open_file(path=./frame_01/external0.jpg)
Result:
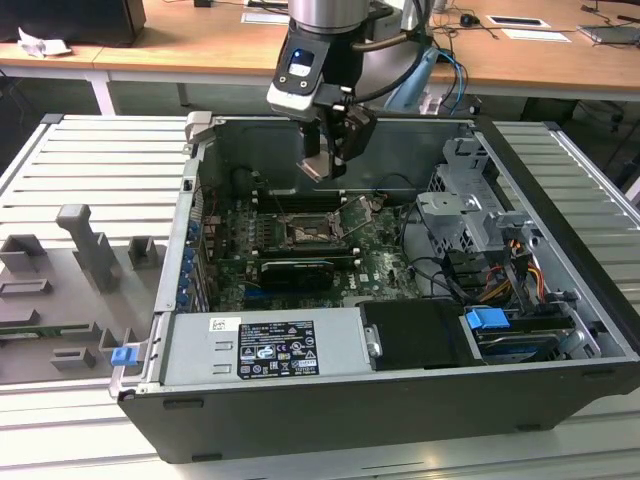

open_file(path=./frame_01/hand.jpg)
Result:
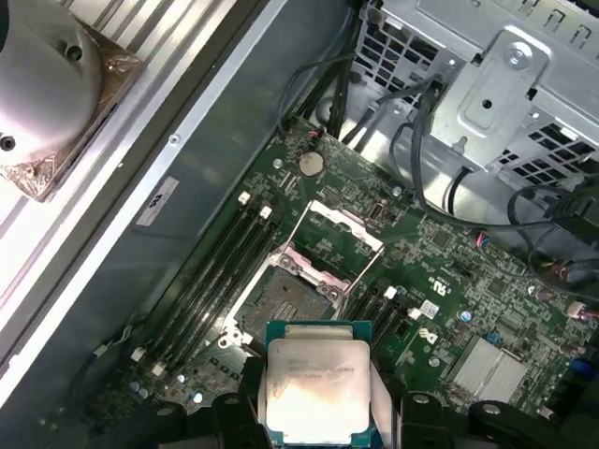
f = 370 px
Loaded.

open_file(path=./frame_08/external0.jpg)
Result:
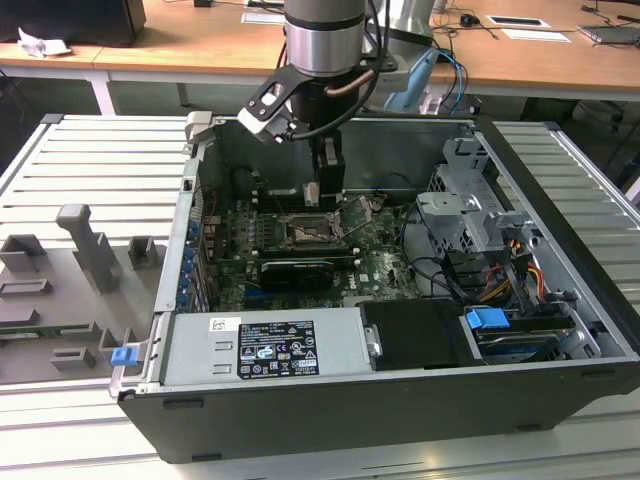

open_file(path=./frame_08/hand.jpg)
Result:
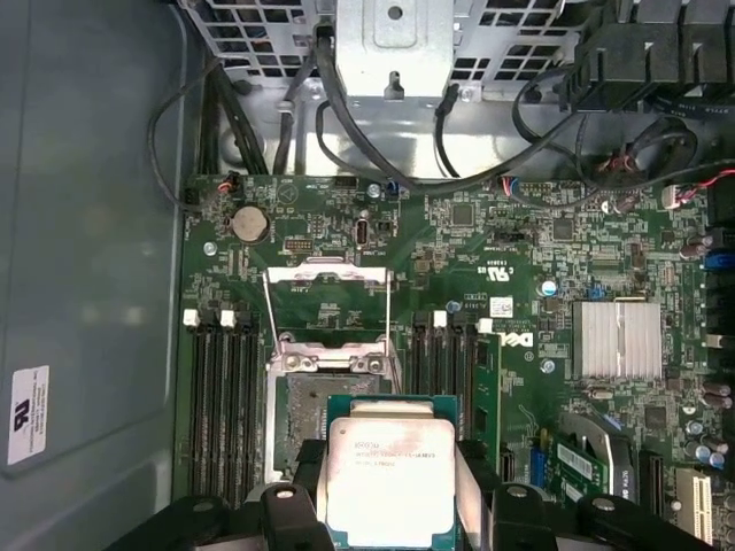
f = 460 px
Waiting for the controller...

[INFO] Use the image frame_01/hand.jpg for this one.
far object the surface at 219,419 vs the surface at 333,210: The surface at 333,210
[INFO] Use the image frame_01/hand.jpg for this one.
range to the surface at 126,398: 0.298m
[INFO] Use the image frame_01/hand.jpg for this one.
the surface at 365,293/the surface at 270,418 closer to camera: The surface at 270,418
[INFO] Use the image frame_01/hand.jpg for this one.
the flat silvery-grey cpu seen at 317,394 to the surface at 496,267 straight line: 0.214m
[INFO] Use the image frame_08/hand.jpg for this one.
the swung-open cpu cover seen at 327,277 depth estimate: 0.257m
